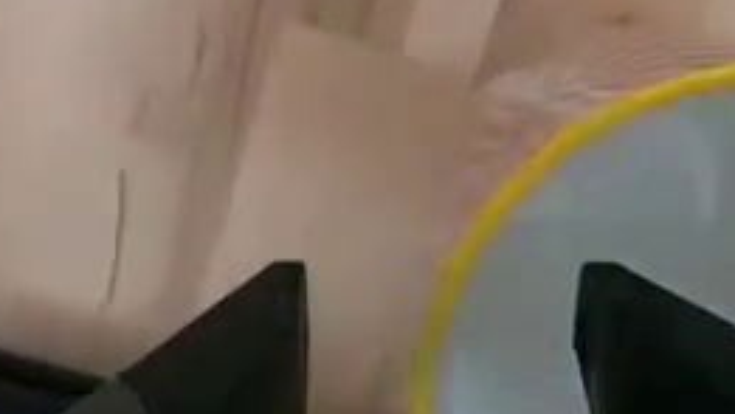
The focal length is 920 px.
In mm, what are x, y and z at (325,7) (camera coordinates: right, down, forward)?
(-9, -42, 188)

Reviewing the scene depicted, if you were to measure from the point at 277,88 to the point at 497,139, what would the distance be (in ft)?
0.159

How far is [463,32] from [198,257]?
0.250ft

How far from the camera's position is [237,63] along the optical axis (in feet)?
0.627

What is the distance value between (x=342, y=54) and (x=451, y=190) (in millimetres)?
38

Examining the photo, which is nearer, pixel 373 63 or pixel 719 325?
pixel 719 325

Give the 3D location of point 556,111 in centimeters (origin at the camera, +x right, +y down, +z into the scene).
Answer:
(4.1, -2.1, 19.5)

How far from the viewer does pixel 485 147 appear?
19.8cm

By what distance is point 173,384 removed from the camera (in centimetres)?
7.3

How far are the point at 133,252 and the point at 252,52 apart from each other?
0.171 feet

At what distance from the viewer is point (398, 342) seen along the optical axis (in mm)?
212

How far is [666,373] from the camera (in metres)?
0.083

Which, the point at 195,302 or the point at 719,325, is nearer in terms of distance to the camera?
the point at 719,325

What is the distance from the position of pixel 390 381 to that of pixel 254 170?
0.059 metres

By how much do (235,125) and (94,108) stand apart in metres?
0.030

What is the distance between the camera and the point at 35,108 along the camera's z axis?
19.2 centimetres

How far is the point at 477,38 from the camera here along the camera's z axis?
0.190m

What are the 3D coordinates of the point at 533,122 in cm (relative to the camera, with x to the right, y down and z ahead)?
(3.6, -1.8, 19.6)

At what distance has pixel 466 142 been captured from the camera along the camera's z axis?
0.648ft

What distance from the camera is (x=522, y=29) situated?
0.623 ft

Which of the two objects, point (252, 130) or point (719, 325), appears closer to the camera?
point (719, 325)
